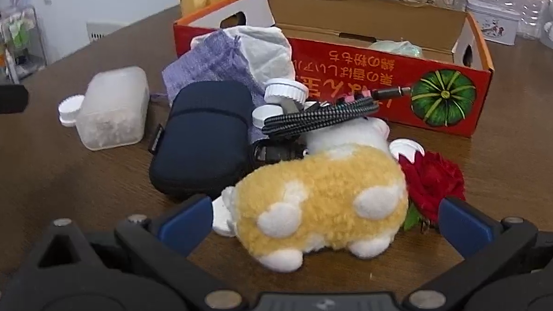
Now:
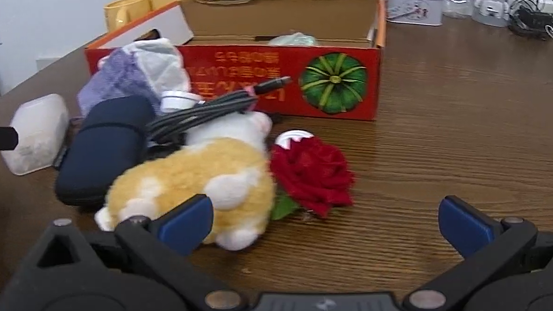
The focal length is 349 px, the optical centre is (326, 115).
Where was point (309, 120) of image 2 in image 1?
[411, 129]
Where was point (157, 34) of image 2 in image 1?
[243, 17]
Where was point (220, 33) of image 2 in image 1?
[304, 24]
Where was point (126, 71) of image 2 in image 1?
[227, 55]
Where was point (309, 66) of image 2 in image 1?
[424, 78]
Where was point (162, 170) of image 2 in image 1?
[304, 174]
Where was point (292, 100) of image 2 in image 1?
[398, 107]
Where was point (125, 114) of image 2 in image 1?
[228, 101]
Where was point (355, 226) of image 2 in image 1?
hidden
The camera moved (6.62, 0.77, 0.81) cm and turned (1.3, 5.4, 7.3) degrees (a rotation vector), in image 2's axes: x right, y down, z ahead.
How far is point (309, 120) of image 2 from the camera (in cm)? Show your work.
Match in image 1: (411, 129)
Lens distortion: small
Corrected for the turn = (411, 129) rotated by (-1.3, -5.4, -7.3) degrees = (379, 128)
Disparity in x = 379 - 309 = 70 px
Pixels from centre = 379 - 326 = 53 px
Depth = (focal length * move right - pixels from centre * move ahead) / disparity = (349 * 6.62 - 53 * 0.81) / 70 = (2310.38 - 42.93) / 70 = 2267.45 / 70 = 32.4 cm
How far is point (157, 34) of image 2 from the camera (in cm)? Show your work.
Match in image 1: (243, 17)
Lens distortion: too large to triangulate
Depth by eye: about 45.5 cm
